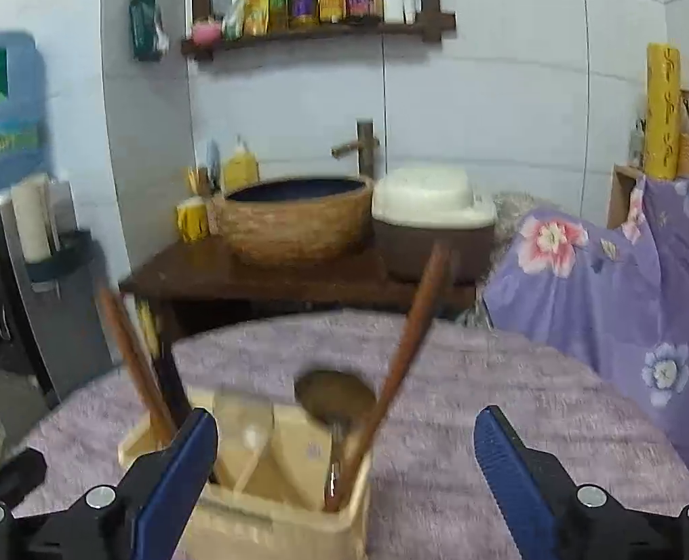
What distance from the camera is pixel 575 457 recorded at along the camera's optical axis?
0.352 meters

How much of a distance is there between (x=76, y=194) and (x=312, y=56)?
2.396ft

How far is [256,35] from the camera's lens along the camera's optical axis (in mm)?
964

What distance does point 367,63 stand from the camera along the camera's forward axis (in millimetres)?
1042

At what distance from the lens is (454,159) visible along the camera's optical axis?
1.114 m

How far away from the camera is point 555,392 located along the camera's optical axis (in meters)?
0.444

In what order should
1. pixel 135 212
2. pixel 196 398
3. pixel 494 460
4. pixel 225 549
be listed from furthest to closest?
pixel 135 212, pixel 196 398, pixel 225 549, pixel 494 460

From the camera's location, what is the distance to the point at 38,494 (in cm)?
31.9

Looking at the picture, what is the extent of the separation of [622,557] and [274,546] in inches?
7.70

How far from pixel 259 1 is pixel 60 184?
69.9 cm

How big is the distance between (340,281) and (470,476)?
0.497 meters

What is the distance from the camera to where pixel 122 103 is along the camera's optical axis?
842mm

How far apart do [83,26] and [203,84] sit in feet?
1.506

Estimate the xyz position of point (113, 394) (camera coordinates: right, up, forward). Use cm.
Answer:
(-31.4, -15.1, 49.0)

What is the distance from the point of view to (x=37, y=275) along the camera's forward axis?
0.727 meters

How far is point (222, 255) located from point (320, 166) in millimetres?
398

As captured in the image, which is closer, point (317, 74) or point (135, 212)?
point (135, 212)

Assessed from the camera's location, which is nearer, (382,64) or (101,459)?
(101,459)

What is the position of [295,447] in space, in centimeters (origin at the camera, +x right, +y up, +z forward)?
(-3.1, -10.5, 24.7)

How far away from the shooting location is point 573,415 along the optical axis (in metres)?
0.403

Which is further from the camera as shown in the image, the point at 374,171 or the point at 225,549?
the point at 374,171

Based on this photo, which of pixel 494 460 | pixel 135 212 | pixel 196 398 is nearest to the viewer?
pixel 494 460

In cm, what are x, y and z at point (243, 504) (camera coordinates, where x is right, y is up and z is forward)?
(-5.0, -10.9, 17.9)
